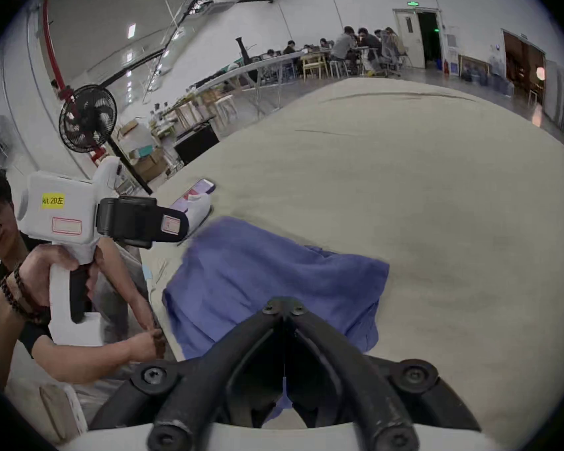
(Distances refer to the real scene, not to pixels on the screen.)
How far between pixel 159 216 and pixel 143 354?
0.457m

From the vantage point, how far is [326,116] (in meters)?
0.540

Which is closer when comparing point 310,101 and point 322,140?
point 322,140

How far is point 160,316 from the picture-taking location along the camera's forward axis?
0.256 m

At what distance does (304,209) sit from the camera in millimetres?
305

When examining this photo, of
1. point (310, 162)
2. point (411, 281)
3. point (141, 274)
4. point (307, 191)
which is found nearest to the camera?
point (411, 281)

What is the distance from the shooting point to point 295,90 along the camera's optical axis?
338.4 cm

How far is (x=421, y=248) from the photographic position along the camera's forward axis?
0.651ft

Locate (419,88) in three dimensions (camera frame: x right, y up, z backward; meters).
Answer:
(0.662, 0.642, -0.572)

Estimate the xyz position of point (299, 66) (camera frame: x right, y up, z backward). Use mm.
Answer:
(471, 4356, -3923)

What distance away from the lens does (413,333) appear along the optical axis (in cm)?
14.4

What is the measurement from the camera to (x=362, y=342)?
0.158m

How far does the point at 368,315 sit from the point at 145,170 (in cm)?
301.4

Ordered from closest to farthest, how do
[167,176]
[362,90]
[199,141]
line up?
[362,90]
[199,141]
[167,176]

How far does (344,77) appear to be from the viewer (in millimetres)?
3308

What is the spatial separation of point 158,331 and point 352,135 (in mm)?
778

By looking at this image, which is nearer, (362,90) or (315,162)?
(315,162)

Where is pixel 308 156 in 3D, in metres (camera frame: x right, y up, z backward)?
(0.061, 0.158, -0.407)

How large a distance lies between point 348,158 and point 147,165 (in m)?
2.840

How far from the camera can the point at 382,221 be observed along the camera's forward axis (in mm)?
244

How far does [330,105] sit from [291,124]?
0.194 m

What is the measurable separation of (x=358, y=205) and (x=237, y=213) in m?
0.219

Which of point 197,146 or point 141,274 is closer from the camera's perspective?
point 141,274
